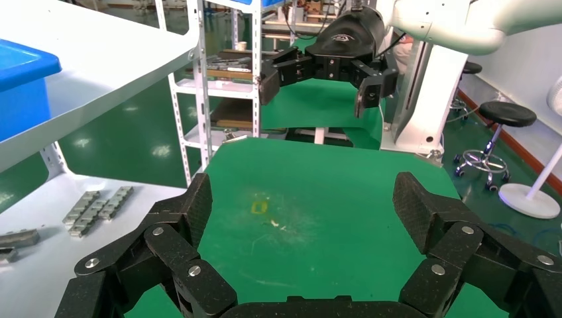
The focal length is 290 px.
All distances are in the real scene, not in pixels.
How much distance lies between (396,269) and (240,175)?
1.206 ft

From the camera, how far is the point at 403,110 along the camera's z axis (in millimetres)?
1737

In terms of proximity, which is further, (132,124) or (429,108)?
(132,124)

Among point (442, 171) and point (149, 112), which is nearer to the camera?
point (442, 171)

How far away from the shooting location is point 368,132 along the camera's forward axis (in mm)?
1291

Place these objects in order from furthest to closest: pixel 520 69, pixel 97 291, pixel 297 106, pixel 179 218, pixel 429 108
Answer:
pixel 520 69 > pixel 429 108 > pixel 297 106 > pixel 179 218 > pixel 97 291

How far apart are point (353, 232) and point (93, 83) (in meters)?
0.477

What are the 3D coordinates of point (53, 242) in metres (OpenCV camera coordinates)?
(-0.467, 0.164, 0.583)

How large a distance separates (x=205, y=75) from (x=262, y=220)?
0.314 m

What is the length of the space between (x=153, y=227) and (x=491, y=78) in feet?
11.202

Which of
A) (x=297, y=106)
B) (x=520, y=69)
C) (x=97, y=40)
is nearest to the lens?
(x=97, y=40)

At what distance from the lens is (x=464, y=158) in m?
2.119

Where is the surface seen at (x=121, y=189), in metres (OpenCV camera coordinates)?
(-0.402, 0.067, 0.720)

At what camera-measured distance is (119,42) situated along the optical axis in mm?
522

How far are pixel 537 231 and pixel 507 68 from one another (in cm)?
159.2

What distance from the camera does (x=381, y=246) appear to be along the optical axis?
0.508m

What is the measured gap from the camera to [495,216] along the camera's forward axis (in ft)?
5.703

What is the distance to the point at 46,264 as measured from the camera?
543 millimetres

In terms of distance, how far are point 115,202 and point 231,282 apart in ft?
1.350

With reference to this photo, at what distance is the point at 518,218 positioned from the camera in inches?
68.28

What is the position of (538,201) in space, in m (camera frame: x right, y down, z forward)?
(1.642, 0.246, 1.827)

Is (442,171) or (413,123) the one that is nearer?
(442,171)

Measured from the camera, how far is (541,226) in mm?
1689
